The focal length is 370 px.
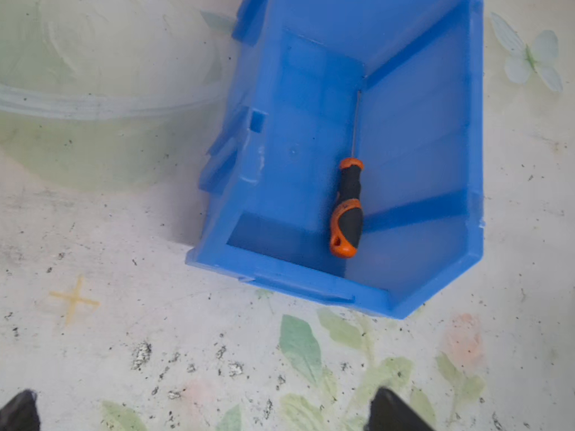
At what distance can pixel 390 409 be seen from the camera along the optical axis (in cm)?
9.5

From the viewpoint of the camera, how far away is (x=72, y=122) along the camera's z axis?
25.2cm

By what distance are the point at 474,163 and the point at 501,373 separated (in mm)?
223

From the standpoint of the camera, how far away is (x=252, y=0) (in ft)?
0.930

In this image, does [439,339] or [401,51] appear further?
[439,339]

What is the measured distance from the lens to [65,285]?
233 mm

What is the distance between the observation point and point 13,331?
0.215 metres

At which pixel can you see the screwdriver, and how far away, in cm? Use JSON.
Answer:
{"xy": [349, 209], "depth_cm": 31.7}

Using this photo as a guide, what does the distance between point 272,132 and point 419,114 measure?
4.38 inches

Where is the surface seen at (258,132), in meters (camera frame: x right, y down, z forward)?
(-0.017, -0.041, 0.197)

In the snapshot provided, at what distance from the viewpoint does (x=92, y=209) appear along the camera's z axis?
0.249 metres

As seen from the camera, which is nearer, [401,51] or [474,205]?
[474,205]

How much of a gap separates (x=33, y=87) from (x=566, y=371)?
1.742 feet

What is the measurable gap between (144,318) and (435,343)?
0.253 metres

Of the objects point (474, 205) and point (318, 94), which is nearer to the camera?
point (474, 205)

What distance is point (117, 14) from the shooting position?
284 millimetres

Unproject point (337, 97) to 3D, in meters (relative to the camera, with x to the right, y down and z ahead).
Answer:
(0.042, -0.104, 0.364)

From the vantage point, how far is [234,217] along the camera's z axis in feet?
0.665
